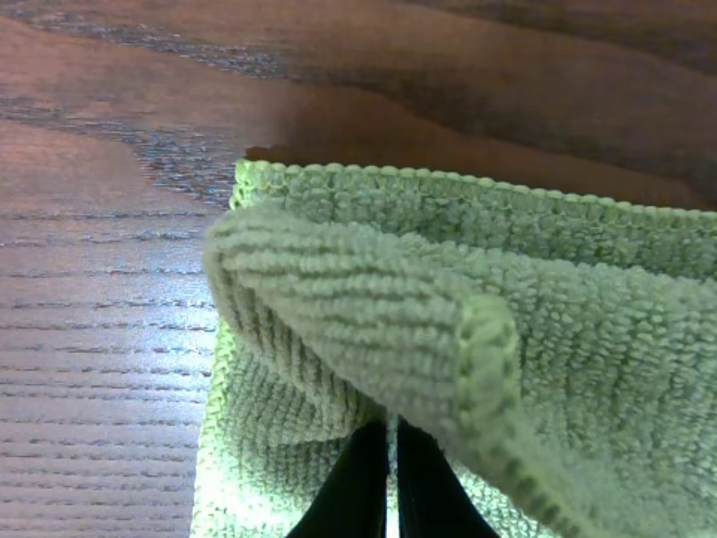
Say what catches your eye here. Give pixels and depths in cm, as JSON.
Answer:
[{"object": "cloth", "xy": [577, 359], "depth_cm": 8.1}]

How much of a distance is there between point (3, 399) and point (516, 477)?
0.10 meters

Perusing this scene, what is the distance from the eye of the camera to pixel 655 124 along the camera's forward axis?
75 mm

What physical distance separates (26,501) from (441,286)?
9.7 cm

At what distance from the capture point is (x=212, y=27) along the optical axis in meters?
0.07

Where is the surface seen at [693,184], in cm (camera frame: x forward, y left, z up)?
(7.8, -5.6, 1.4)

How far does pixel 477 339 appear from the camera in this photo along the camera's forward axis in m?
0.07

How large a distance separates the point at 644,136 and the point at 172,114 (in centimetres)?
7.6

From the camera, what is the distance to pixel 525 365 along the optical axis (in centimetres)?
8.1

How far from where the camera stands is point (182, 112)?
0.08 meters

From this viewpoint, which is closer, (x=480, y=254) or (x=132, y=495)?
(x=480, y=254)

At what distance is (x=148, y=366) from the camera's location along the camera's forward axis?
3.62 inches

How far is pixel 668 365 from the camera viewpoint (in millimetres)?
81

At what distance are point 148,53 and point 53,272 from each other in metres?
0.04

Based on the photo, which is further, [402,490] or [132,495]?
[132,495]

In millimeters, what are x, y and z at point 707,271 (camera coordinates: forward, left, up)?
(81, -61, 0)

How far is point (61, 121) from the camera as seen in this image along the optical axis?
0.08 metres

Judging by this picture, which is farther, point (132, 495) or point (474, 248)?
point (132, 495)
